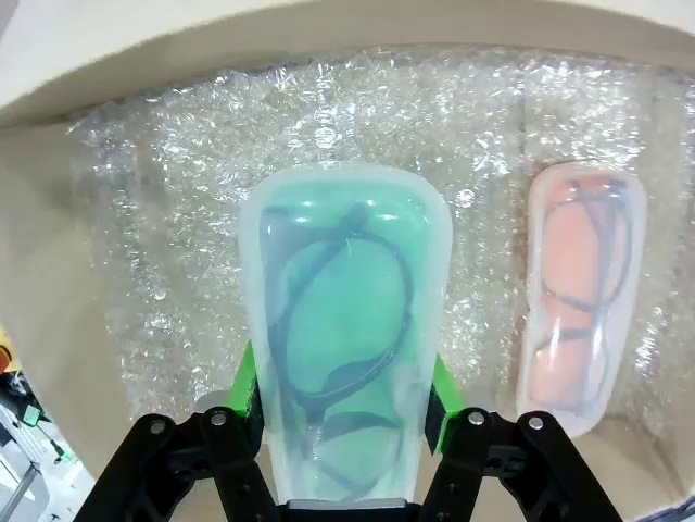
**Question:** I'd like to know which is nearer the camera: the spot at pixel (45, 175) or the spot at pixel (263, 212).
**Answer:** The spot at pixel (263, 212).

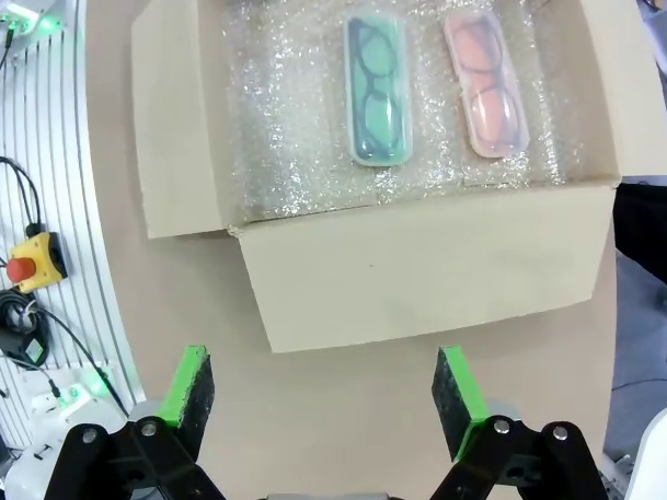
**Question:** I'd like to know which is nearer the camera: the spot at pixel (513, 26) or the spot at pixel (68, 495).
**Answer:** The spot at pixel (68, 495).

